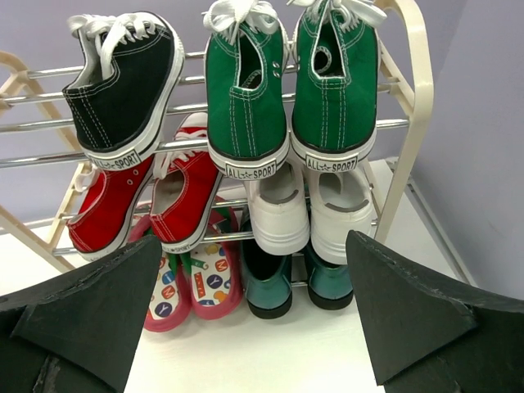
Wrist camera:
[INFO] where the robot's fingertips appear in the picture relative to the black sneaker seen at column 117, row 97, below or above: below
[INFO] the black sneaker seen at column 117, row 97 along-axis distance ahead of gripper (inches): 6
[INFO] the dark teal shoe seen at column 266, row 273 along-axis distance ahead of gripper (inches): 5
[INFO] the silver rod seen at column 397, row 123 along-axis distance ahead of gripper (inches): 6
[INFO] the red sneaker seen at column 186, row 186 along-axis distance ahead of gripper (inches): 7
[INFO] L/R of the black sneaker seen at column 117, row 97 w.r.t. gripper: left
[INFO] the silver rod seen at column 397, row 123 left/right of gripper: right
